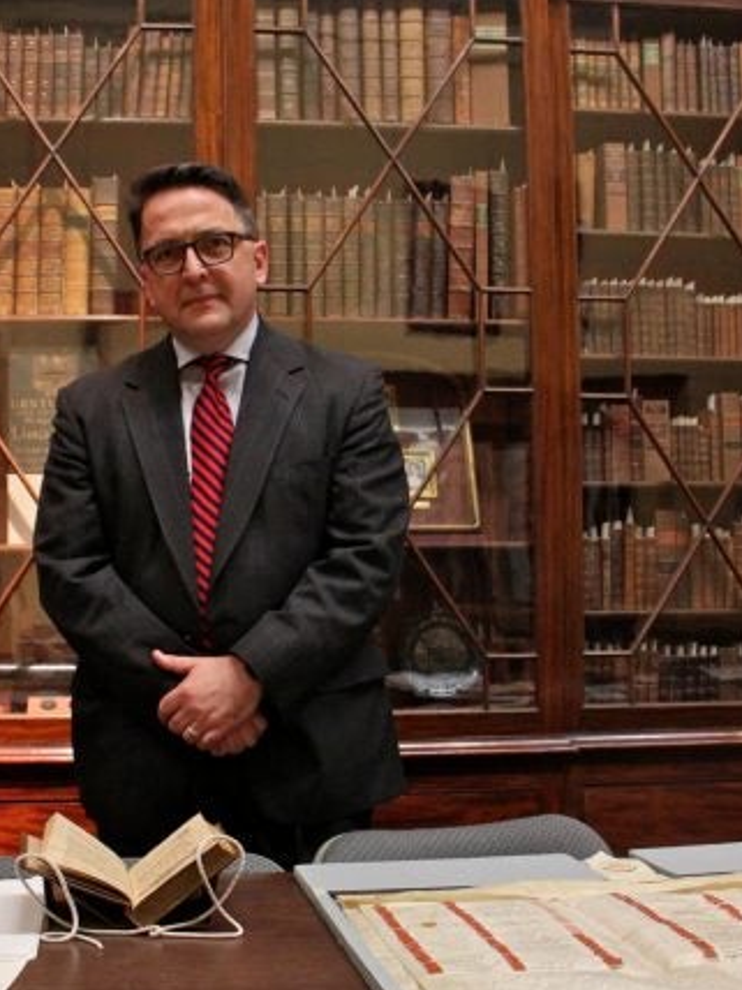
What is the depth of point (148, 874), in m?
1.262
